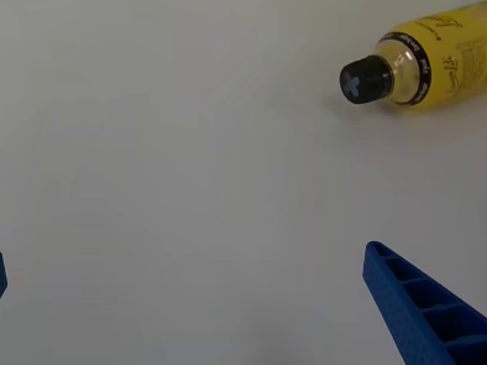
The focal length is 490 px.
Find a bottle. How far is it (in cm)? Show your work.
Location: (443, 58)
Edge pixels: (408, 22), (430, 108)
Apparent size = √((430 − 408)² + (108 − 22)²) = 89 px
True size ≈ 6.4 cm
Distance from the camera = focal length × true size / apparent size = 490 × 6.4 / 89 = 35.2 cm
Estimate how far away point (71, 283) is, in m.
0.254
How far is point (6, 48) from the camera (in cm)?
43.2
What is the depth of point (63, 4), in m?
0.496
